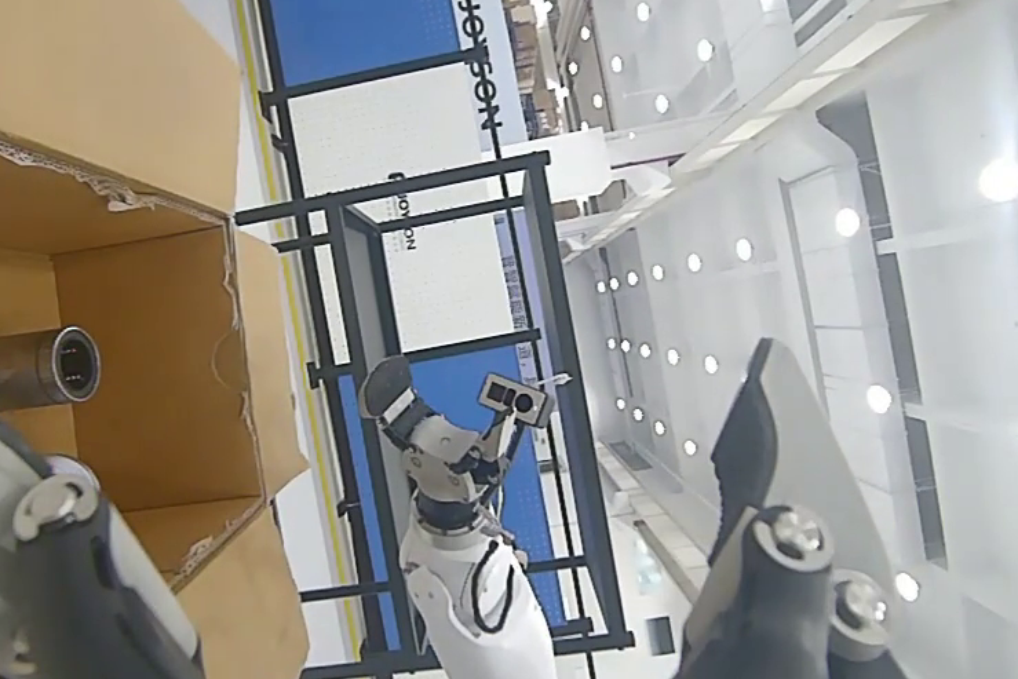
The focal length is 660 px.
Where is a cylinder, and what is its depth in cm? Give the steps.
Location: (54, 367)
Edges: (25, 334), (36, 406)
Size in pixels = √((36 − 25)² + (406 − 334)²) = 73 px
Real size ≈ 4.8 cm
Depth = focal length × real size ÷ size in pixels = 660 × 4.8 ÷ 73 = 43.4 cm
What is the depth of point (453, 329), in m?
3.31
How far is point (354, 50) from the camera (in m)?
3.30
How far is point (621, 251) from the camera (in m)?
6.34
